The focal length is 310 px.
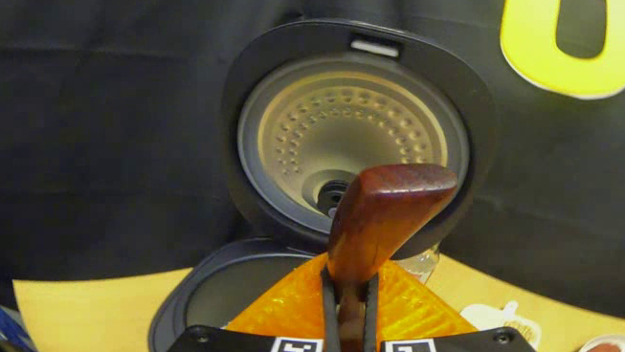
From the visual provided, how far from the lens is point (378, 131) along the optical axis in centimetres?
22.2

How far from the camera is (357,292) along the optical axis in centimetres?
11.8

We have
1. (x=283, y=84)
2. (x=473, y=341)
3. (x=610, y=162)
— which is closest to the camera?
(x=473, y=341)

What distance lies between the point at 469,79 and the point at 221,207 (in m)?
0.814

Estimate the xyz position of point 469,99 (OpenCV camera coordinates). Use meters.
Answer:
(0.106, -0.056, 0.181)

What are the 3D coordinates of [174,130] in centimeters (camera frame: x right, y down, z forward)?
(-35.2, -11.5, 71.4)

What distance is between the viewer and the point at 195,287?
251 mm

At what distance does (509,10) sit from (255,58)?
60.6 centimetres

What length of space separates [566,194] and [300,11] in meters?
0.873

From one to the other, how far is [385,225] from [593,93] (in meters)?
0.622

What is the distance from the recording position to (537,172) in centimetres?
50.7

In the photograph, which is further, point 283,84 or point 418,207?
point 283,84

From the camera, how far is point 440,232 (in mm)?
252

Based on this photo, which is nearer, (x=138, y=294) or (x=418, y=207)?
(x=418, y=207)

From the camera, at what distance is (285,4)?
2.396ft

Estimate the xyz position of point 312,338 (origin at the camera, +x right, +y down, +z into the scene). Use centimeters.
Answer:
(-0.2, 5.9, 8.5)

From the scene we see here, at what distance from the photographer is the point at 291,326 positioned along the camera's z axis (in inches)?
3.63

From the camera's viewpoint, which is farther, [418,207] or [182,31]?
[182,31]

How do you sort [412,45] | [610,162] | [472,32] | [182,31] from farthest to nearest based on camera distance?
1. [182,31]
2. [472,32]
3. [610,162]
4. [412,45]

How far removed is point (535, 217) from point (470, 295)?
237 mm

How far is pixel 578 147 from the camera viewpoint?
1.436 ft

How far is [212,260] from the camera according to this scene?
0.295 m

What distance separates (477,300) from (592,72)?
0.552 metres
